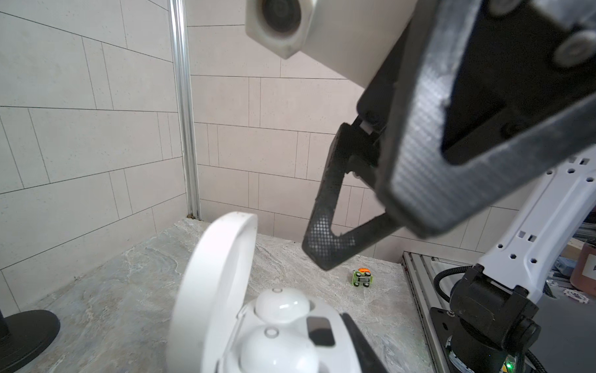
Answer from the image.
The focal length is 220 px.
Tell me the distance between the camera and point (223, 18). Roughly is fine. Tell me briefly.
Answer: 0.63m, roughly.
depth from camera for point (47, 305)
Roughly is fine. Answer in a sentence.
Answer: The depth is 0.39m.
Give the 3D distance separating point (325, 245) and point (223, 18). Roughly is fine. Tell me briefly.
Answer: Just about 0.74m.
Guess how far point (464, 329) is from the lens. Roughly is fine. Tell me briefly.
Answer: Depth: 0.33m.
What's the range from the camera to point (95, 370)? Roughly is fine. Tell me briefly.
Answer: Roughly 0.29m.
What's the camera's distance to point (325, 245)? Roughly is fine. Tell me briefly.
Answer: Around 0.10m.
